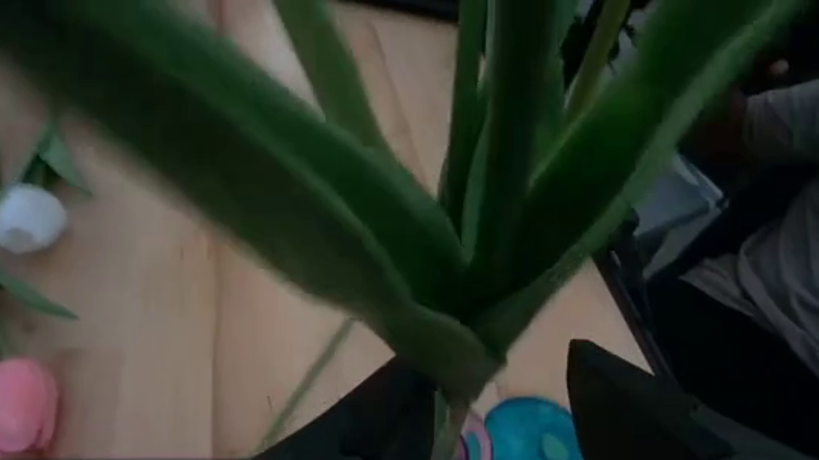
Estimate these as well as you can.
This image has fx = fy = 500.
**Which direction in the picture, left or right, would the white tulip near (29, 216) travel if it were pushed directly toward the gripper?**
right

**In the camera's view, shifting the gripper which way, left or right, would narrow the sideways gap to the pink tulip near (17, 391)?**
left

